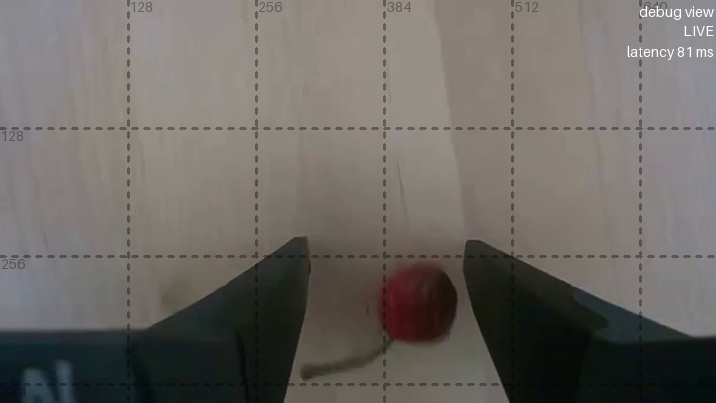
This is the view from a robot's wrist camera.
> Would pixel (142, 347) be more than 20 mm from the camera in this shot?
Yes.
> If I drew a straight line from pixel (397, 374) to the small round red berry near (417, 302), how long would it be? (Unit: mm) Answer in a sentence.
The Euclidean distance from pixel (397, 374) to the small round red berry near (417, 302) measures 24 mm.
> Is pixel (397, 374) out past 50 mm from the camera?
Yes.
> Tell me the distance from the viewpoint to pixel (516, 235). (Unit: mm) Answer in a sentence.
Pixel (516, 235) lies at roughly 111 mm from the camera.
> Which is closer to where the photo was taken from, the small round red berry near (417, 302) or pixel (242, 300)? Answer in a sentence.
The small round red berry near (417, 302) and pixel (242, 300) differ in depth, and the closer of them is pixel (242, 300).
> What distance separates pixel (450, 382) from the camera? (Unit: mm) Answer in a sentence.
Measured from the camera, pixel (450, 382) is 108 mm away.
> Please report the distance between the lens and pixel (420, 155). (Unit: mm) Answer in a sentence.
Pixel (420, 155) lies at roughly 110 mm from the camera.
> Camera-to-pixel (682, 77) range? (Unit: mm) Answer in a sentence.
The camera sees pixel (682, 77) at a depth of 114 mm.
